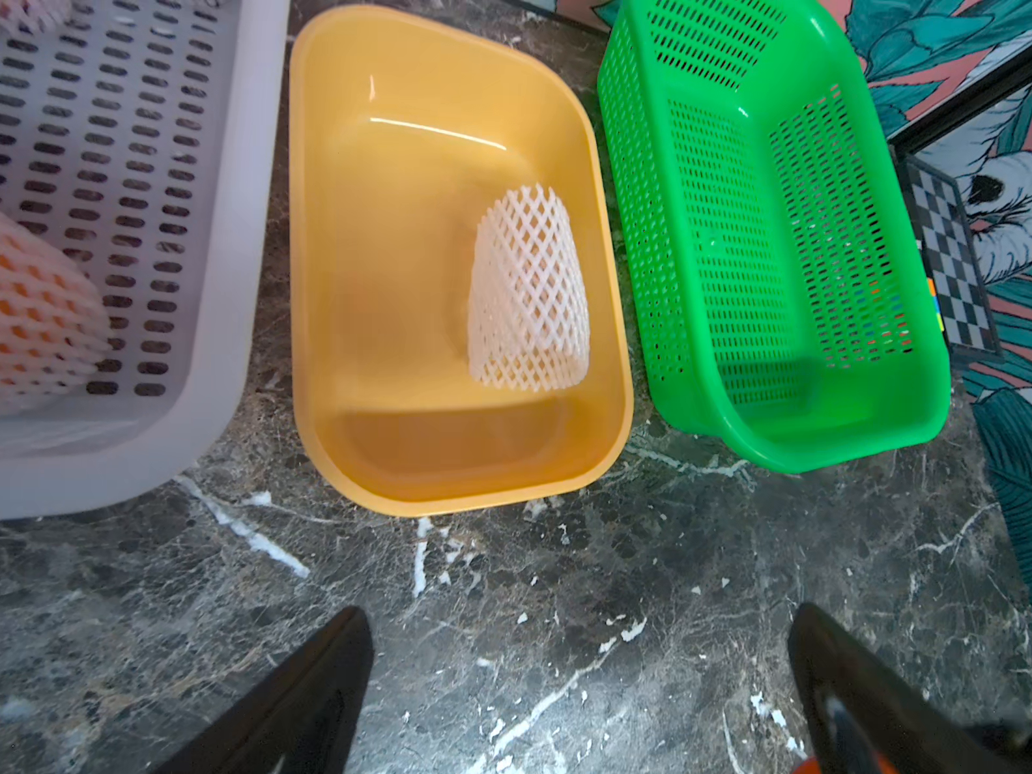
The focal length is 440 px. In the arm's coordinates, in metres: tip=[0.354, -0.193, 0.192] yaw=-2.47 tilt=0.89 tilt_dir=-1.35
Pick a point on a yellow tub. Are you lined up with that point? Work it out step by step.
Yellow tub: pixel (432, 120)
Spot straight below the gripper: (427, 569)
Error right in the picture ≈ -0.025 m
Error up in the picture ≈ 0.259 m
Picture right, in the arm's axes = (cos(yaw), sin(yaw)) = (cos(-2.47), sin(-2.47)) = (-0.783, -0.622)
Picture up, in the arm's axes = (-sin(yaw), cos(yaw)) = (0.622, -0.783)
Move = error right × picture right + error up × picture up = -0.025 × (-0.783, -0.622) + 0.259 × (0.622, -0.783) = (0.181, -0.187) m
Target = tip + move = (0.354, -0.193) + (0.181, -0.187) = (0.535, -0.380) m
Length of the move = √(0.181² + (-0.187)²) = 0.260 m
Lined up (within 0.02 m)? 0.260 ≥ 0.02, so no
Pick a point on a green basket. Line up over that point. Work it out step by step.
Green basket: pixel (792, 332)
Spot straight below the gripper: (427, 569)
Error right in the picture ≈ 0.319 m
Error up in the picture ≈ 0.186 m
Picture right, in the arm's axes = (cos(yaw), sin(yaw)) = (cos(-2.47), sin(-2.47)) = (-0.783, -0.622)
Picture up, in the arm's axes = (-sin(yaw), cos(yaw)) = (0.622, -0.783)
Move = error right × picture right + error up × picture up = 0.319 × (-0.783, -0.622) + 0.186 × (0.622, -0.783) = (-0.134, -0.344) m
Target = tip + move = (0.354, -0.193) + (-0.134, -0.344) = (0.220, -0.537) m
Length of the move = √((-0.134)² + (-0.344)²) = 0.369 m
Lined up already (within 0.02 m)? 0.369 ≥ 0.02, so no
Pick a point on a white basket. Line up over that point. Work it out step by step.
White basket: pixel (114, 144)
Spot straight below the gripper: (427, 569)
Error right in the picture ≈ -0.168 m
Error up in the picture ≈ 0.189 m
Picture right, in the arm's axes = (cos(yaw), sin(yaw)) = (cos(-2.47), sin(-2.47)) = (-0.783, -0.622)
Picture up, in the arm's axes = (-sin(yaw), cos(yaw)) = (0.622, -0.783)
Move = error right × picture right + error up × picture up = -0.168 × (-0.783, -0.622) + 0.189 × (0.622, -0.783) = (0.249, -0.043) m
Target = tip + move = (0.354, -0.193) + (0.249, -0.043) = (0.603, -0.236) m
Length of the move = √(0.249² + (-0.043)²) = 0.253 m
Lined up already (within 0.02 m)? 0.253 ≥ 0.02, so no
